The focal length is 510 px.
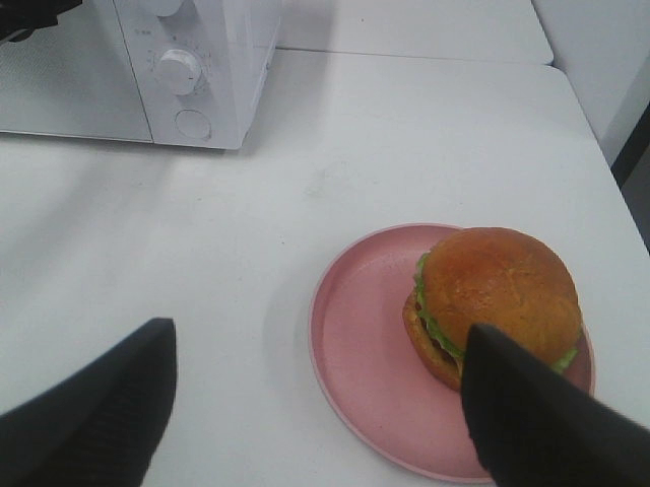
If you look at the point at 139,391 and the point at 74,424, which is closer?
the point at 74,424

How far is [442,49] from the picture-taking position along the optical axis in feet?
2.29

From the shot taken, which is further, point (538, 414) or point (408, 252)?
point (408, 252)

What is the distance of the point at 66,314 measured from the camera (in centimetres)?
40.5

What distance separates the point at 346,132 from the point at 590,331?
31.3 centimetres

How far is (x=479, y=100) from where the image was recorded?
2.026ft

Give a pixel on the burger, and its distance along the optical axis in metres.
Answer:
[495,294], 0.300 metres

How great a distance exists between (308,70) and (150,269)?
348 mm

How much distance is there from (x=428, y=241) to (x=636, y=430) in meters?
0.36

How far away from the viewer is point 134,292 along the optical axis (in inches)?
16.50

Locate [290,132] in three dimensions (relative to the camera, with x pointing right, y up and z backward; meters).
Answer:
(-0.039, 0.105, -0.570)

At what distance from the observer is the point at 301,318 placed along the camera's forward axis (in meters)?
0.40

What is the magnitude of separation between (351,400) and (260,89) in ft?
1.23

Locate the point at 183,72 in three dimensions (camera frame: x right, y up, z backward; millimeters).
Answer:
(-125, 134, -448)

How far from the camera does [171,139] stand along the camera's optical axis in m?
0.52

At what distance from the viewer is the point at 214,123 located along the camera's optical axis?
50.4cm

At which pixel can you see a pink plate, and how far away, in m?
(366, 336), 0.384 m

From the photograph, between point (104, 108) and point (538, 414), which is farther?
point (104, 108)

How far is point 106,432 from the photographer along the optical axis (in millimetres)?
79
